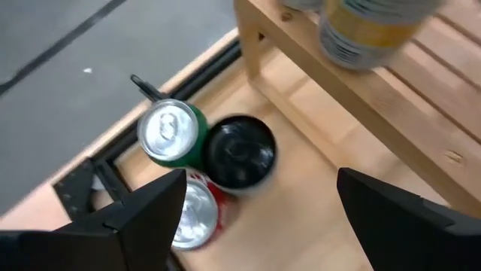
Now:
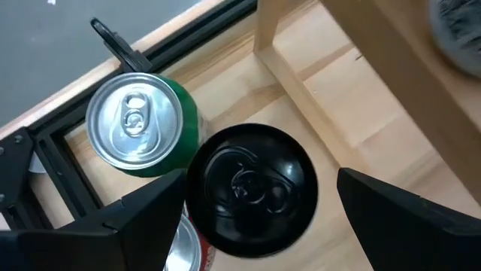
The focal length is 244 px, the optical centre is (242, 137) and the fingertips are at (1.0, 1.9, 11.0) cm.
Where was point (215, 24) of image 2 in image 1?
[214, 67]
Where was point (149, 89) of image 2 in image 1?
[176, 110]
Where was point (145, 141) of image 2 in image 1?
[175, 142]
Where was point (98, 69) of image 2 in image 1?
[136, 109]
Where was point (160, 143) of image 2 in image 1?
[185, 142]
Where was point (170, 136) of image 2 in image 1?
[190, 137]
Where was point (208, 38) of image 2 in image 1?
[212, 77]
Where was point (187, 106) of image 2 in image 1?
[201, 119]
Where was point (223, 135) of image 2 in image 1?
[220, 124]
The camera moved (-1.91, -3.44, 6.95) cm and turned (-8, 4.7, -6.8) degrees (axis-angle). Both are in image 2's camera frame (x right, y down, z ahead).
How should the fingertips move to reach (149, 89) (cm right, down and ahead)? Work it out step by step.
Match in image 1: (176, 110)
Lens distortion: small
Without the rotation = (176, 110) rotated by (8, -4.7, 6.8) degrees = (158, 64)
Disparity in y = 64 - 89 = -25 px
Pixels from centre = 64 - 137 = -73 px
Depth = (focal length * move down - pixels from centre * move ahead) / disparity = (244 * (-3.44) - (-73) * 6.95) / (-25) = (-839.36 - (-507.35)) / (-25) = -332.01 / (-25) = 13.3 cm
Right of the camera = (x - centre x) * depth / focal length = (149 - 242) * 13.3 / 244 = -5.1 cm
Down from the camera = (y - centre y) * depth / focal length = (89 - 137) * 13.3 / 244 = -2.6 cm
Offset = (right, down, depth) - fingertips = (-5.1, -2.6, 13.3) - (1.0, 1.9, 11.0) = (-6.1, -4.5, 2.3) cm
Between the fingers? no
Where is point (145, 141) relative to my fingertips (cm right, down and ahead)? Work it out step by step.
Match in image 1: (175, 142)
Lens distortion: small
Without the rotation = (175, 142) rotated by (8, -4.7, 6.8) degrees = (154, 98)
Disparity in y = 98 - 141 = -43 px
Pixels from centre = 98 - 137 = -39 px
Depth = (focal length * move down - pixels from centre * move ahead) / disparity = (244 * (-3.44) - (-39) * 6.95) / (-43) = (-839.36 - (-271.05)) / (-43) = -568.31 / (-43) = 13.2 cm
Right of the camera = (x - centre x) * depth / focal length = (145 - 242) * 13.2 / 244 = -5.2 cm
Down from the camera = (y - centre y) * depth / focal length = (141 - 137) * 13.2 / 244 = 0.2 cm
Offset = (right, down, depth) - fingertips = (-5.2, 0.2, 13.2) - (1.0, 1.9, 11.0) = (-6.2, -1.7, 2.2) cm
Between the fingers? no
